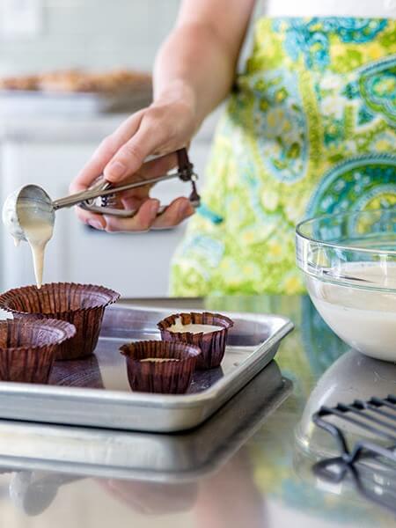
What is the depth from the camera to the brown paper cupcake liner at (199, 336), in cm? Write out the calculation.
Edge pixels: (157, 325), (233, 325)
Actual size across the line of sight ≈ 4.9 cm
Size in the image = 233 − 157 = 76 px
Focal length ≈ 1380 px
Distance = focal length × actual size / size in the image = 1380 × 4.9 / 76 = 89.0 cm
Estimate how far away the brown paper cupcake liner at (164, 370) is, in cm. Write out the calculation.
Edge pixels: (120, 353), (200, 353)
Actual size across the line of sight ≈ 4.8 cm
Size in the image = 200 − 120 = 80 px
Distance = focal length × actual size / size in the image = 1380 × 4.8 / 80 = 82.8 cm
